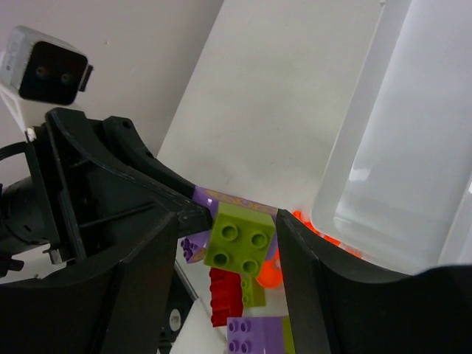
<question>Based on the image, is the lime green square plastic brick near 243,231 less than 10 mm across?</question>
<answer>no</answer>
<question>From the lime green square plastic brick near 243,231 to the printed purple brick near 209,198: what is the 3D move in camera-relative left/right, up/down and forward/back?</question>
<answer>left: 20 mm, up: 16 mm, forward: 17 mm</answer>
